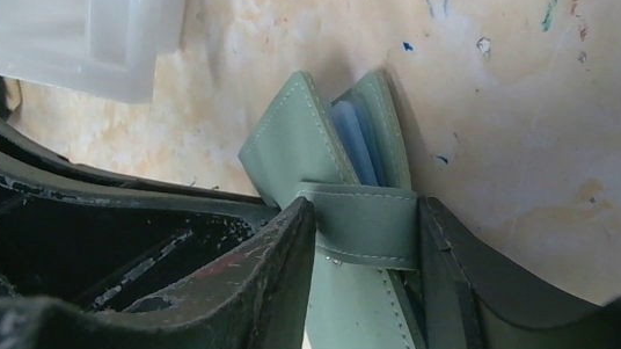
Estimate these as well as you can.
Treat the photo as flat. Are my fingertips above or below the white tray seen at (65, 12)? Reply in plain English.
The fingertips appear below the white tray seen at (65, 12) in the photo.
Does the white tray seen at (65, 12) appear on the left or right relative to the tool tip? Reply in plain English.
Measured against the claw, the white tray lies left.
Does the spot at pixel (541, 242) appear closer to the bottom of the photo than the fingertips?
Yes.
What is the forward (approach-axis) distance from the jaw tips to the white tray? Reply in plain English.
Depth-wise, along the approach, the white tray lies in front of the fingers by 4.8 inches.
